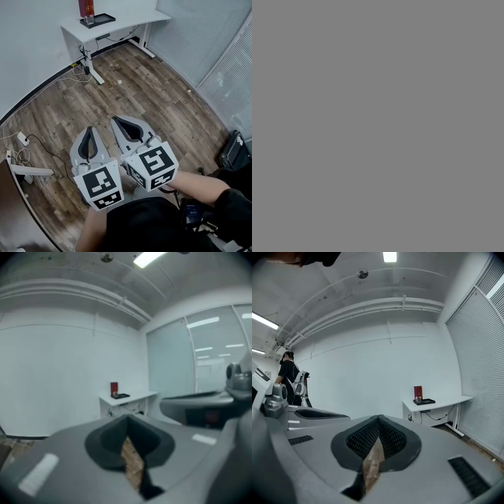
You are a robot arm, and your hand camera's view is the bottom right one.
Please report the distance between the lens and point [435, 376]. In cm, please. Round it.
136 cm, roughly.
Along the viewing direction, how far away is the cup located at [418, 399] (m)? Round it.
Somewhere near 1.06 m.
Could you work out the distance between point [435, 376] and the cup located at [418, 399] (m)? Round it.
It's about 0.77 m.
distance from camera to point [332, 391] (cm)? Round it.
Looks like 167 cm.
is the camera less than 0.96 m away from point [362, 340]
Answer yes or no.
no
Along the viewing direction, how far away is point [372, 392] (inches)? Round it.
60 in, roughly.
